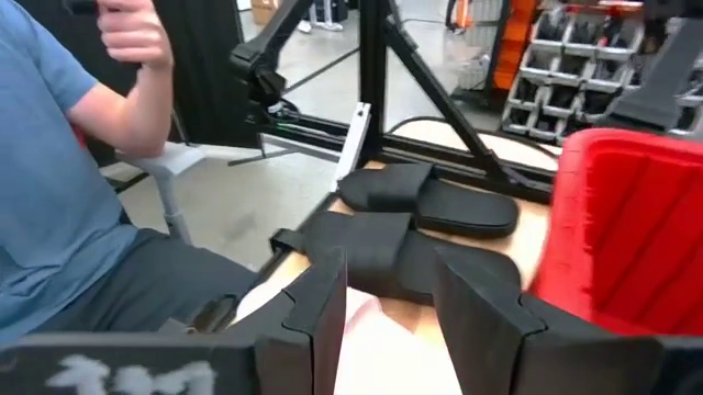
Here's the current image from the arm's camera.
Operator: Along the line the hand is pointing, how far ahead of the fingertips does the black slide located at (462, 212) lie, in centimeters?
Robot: 35.0 cm.
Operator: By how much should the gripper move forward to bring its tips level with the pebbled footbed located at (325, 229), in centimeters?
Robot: 32.6 cm.
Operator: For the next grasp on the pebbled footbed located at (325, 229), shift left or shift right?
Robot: Left.
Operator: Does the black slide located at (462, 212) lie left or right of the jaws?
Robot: Right.
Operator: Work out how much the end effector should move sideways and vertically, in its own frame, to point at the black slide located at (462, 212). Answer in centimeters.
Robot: 13.7 cm right; 12.9 cm down.
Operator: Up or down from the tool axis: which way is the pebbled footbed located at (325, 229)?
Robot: Down.
